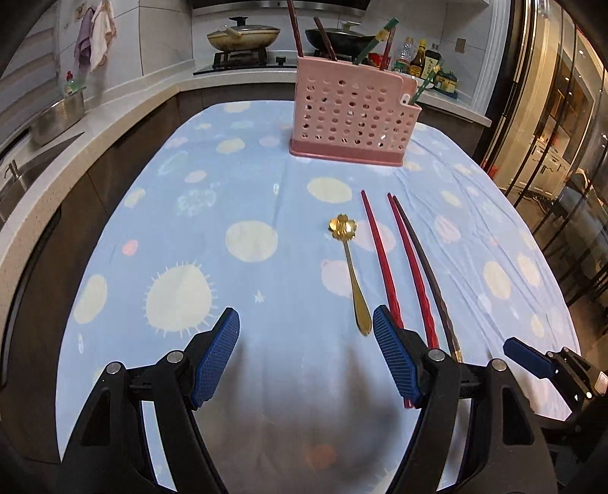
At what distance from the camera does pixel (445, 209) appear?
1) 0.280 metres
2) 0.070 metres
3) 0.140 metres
1)
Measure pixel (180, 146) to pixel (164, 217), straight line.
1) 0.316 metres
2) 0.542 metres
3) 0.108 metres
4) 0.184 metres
4)
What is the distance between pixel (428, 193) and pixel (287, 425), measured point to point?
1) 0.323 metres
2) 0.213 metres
1)
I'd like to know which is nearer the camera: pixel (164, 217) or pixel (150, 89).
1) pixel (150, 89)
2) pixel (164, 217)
2)
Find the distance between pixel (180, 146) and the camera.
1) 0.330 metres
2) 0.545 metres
1)
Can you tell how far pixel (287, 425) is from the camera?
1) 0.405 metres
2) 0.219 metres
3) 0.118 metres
3)
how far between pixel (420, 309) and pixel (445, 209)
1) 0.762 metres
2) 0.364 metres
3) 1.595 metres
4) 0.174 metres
4)
